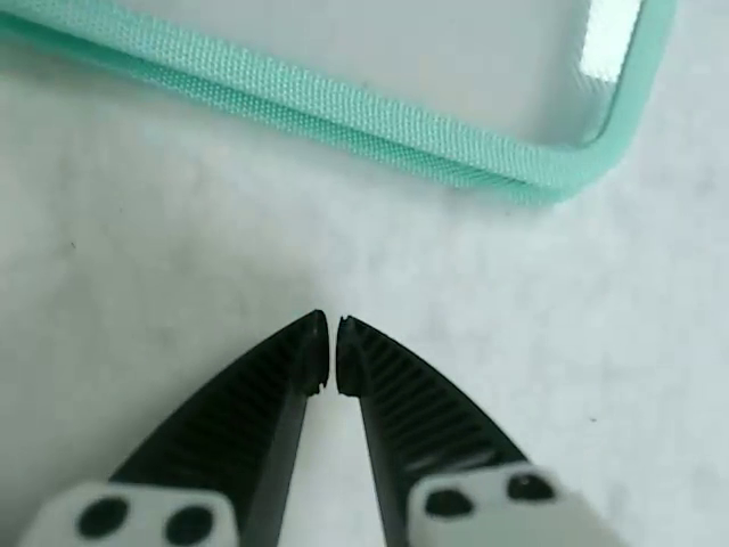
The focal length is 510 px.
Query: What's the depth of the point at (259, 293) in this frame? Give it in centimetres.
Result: Maybe 15.1 cm.
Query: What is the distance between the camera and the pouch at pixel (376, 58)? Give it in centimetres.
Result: Around 15.7 cm.
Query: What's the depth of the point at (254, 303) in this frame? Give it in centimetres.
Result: I'd say 15.0 cm.
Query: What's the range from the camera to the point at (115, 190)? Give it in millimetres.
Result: 148 mm.
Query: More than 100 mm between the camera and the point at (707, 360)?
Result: Yep.
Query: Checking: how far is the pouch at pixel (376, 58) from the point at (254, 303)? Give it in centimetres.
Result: Around 8.3 cm, point to point.
